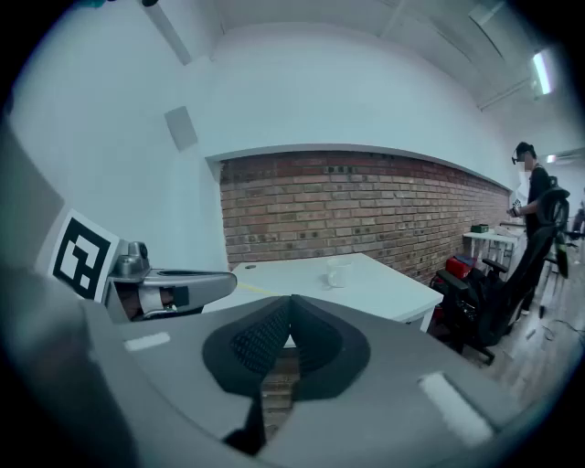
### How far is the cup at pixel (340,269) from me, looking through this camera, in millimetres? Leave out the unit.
461

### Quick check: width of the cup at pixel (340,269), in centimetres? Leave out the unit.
8.2

